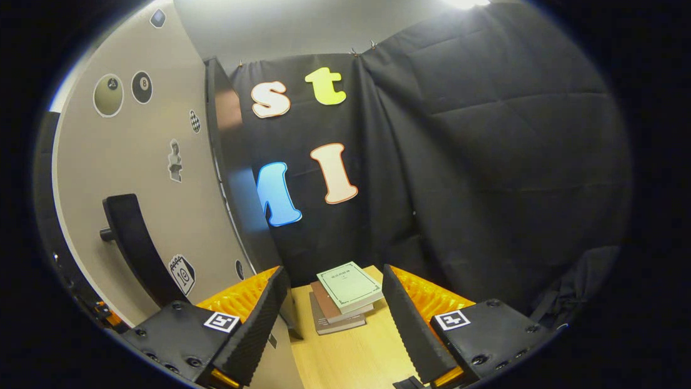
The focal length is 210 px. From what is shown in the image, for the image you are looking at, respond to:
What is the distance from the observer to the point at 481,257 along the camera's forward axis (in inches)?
26.80

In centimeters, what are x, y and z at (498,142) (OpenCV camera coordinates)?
(56.3, -20.6, 54.5)

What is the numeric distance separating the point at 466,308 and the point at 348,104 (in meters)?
1.08

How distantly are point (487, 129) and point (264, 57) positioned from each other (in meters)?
1.19

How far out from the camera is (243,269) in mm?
318

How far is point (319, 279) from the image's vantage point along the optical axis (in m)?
0.70

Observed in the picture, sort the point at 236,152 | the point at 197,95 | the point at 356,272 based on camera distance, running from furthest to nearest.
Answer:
the point at 356,272, the point at 236,152, the point at 197,95

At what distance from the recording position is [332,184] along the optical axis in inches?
37.09

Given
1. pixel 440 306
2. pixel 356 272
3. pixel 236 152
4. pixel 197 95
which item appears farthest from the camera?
pixel 356 272

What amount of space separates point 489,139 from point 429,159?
0.967ft

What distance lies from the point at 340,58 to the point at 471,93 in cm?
82.1

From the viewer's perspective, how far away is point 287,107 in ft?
2.87

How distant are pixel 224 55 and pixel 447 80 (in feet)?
3.82

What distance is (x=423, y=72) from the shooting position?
68.8 centimetres

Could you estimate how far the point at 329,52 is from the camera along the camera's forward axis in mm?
963

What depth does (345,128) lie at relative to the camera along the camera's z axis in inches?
37.66

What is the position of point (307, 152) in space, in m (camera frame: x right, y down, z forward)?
(-0.178, -0.225, 0.907)

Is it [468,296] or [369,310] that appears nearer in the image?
[369,310]

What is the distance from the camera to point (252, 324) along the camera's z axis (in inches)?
2.70

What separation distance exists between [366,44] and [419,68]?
0.63 m

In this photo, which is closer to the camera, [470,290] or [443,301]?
[443,301]

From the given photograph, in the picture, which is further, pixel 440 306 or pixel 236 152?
pixel 236 152

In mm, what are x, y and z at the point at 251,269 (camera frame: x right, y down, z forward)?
(-196, 183, 364)
